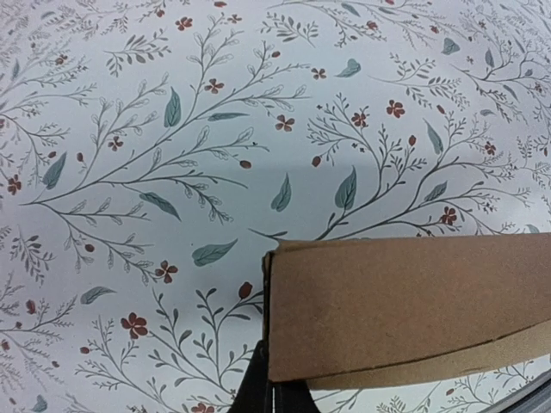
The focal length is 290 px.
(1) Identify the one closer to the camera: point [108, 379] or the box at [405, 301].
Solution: box at [405, 301]
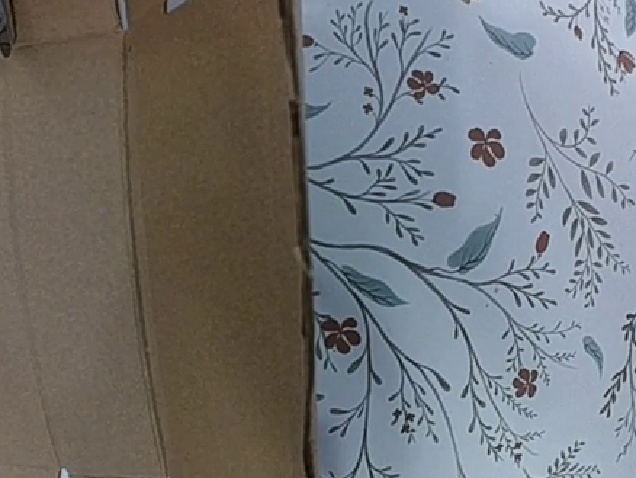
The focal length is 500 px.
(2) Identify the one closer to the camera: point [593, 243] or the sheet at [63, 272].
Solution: sheet at [63, 272]
